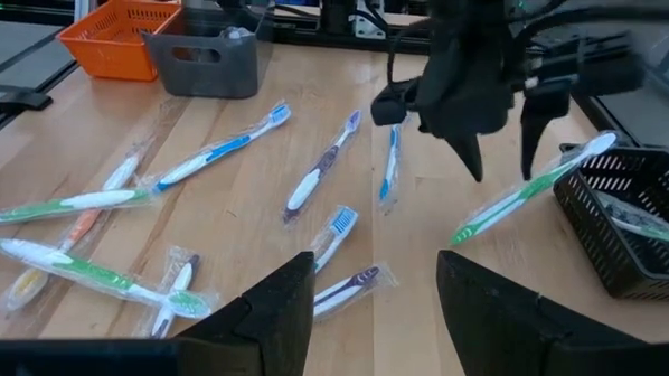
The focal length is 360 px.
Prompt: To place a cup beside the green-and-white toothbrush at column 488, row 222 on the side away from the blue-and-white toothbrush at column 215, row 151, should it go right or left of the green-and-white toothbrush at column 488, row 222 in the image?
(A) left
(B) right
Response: (B)

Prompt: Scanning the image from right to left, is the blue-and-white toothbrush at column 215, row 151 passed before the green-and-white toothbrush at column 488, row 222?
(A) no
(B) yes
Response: (A)

